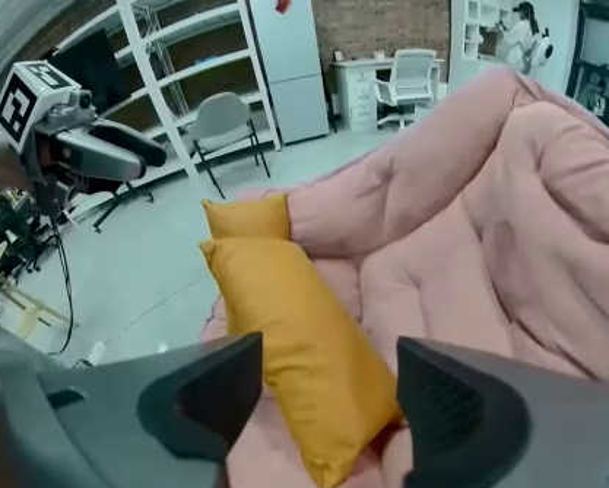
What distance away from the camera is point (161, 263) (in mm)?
1389

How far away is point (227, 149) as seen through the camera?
6.868 feet

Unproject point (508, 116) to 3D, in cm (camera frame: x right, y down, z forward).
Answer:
(29.7, -18.8, 21.4)

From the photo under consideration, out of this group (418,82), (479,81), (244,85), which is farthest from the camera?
(244,85)

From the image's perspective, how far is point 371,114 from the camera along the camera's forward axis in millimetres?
2128

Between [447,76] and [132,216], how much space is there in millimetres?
4229

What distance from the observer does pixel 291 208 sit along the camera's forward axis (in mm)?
507

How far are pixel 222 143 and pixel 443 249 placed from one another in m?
1.618

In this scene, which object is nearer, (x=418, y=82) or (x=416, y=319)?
(x=416, y=319)

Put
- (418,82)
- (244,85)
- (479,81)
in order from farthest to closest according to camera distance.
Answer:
1. (244,85)
2. (418,82)
3. (479,81)

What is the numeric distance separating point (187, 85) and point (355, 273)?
271.1 cm

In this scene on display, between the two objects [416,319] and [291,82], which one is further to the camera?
[291,82]

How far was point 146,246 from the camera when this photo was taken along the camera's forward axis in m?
1.551

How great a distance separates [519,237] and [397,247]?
0.257 m

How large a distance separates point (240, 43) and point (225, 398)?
273.2 cm

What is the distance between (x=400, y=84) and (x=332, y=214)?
2.037 m

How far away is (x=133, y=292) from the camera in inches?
49.42

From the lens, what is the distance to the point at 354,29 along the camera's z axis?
1.818 metres

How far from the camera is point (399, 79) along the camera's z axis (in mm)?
1637

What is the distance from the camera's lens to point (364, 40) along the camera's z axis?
1.907 m

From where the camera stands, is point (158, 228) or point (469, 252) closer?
point (469, 252)

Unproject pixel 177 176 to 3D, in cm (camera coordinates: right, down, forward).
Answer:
(-143.4, -74.1, 226.3)

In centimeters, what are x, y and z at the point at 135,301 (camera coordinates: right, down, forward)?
(-106.3, 36.5, 120.6)
